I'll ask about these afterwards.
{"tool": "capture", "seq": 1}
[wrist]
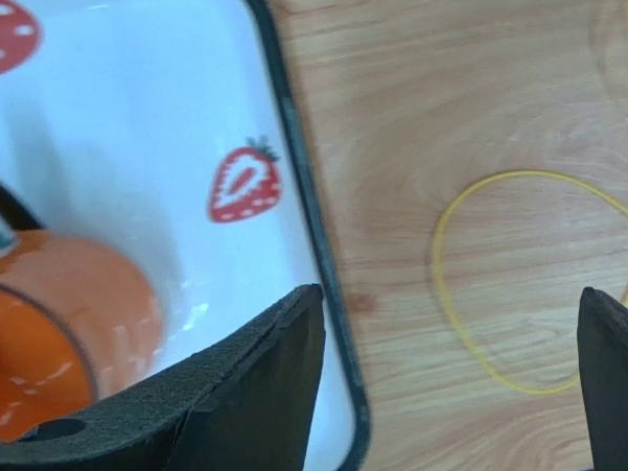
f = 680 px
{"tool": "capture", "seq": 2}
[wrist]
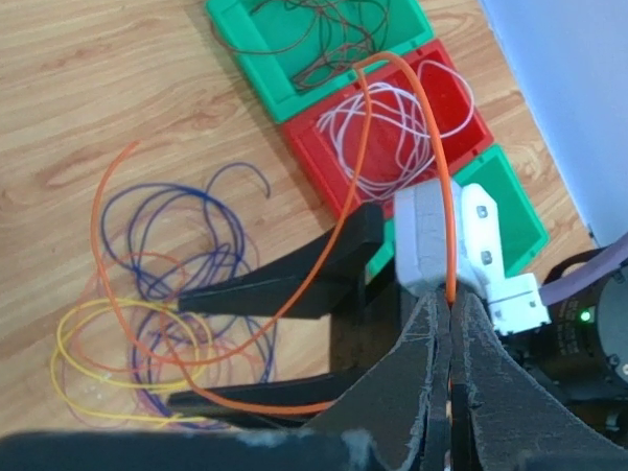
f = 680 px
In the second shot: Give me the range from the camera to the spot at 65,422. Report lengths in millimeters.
522

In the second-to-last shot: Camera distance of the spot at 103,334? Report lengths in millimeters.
272

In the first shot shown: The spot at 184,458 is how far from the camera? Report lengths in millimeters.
76

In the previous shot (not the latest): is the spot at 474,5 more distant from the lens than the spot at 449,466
No

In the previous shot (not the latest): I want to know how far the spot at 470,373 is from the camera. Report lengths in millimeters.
339

